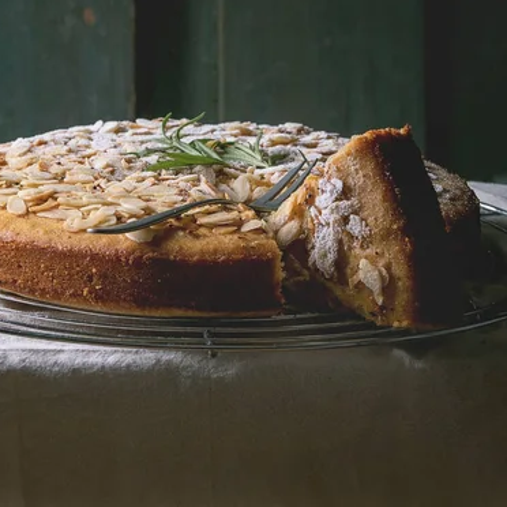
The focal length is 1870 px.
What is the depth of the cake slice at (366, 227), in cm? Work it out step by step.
Edge pixels: (360, 134), (424, 328)
Real size ≈ 6.6 cm
Apparent size = sqrt((424 - 360)^2 + (328 - 134)^2) = 204 px
Depth = focal length * real size / apparent size = 1870 * 6.6 / 204 = 60.5 cm
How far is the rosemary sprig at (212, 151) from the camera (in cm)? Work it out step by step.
Edge pixels: (141, 156), (285, 153)
Real size ≈ 5.5 cm
Apparent size = sqrt((285 - 141)^2 + (156 - 153)^2) = 144 px
Depth = focal length * real size / apparent size = 1870 * 5.5 / 144 = 71.4 cm
